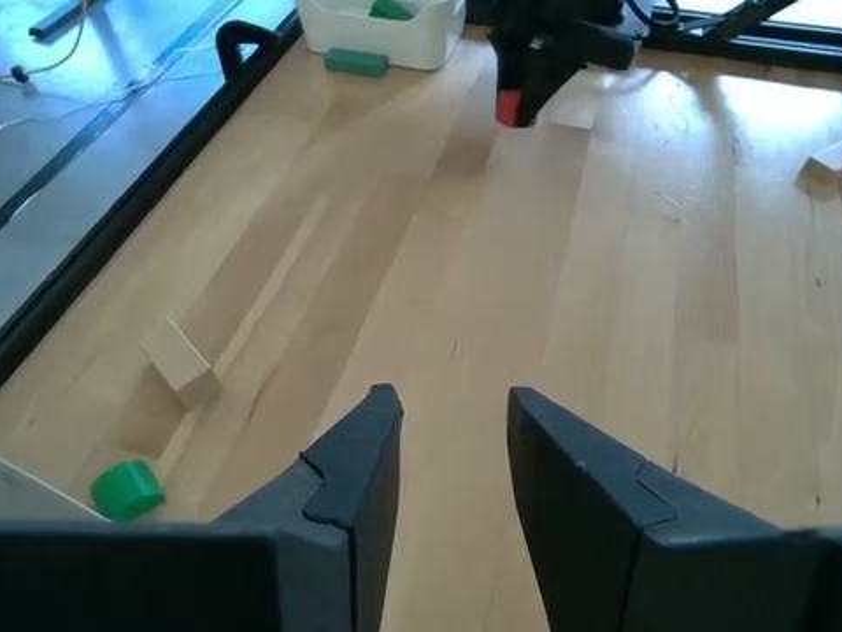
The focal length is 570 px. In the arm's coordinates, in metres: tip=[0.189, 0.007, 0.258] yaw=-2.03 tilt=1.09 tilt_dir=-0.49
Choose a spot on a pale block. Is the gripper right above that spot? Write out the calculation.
Pale block: pixel (174, 357)
Where the gripper would land: below the picture
Gap right in the picture ≈ -0.158 m
Gap up in the picture ≈ 0.195 m
Picture right, in the arm's axes = (cos(yaw), sin(yaw)) = (cos(-2.03), sin(-2.03)) = (-0.443, -0.896)
Picture up, in the arm's axes = (-sin(yaw), cos(yaw)) = (0.896, -0.443)
Move = gap right * picture right + gap up * picture up = -0.158 * (-0.443, -0.896) + 0.195 * (0.896, -0.443) = (0.245, 0.055) m
Goal = tip + move = (0.189, 0.007) + (0.245, 0.055) = (0.434, 0.062) m
Length of the move = sqrt(0.245^2 + 0.055^2) = 0.251 m
Lined up (within 0.02 m)? 0.251 >= 0.02, so no
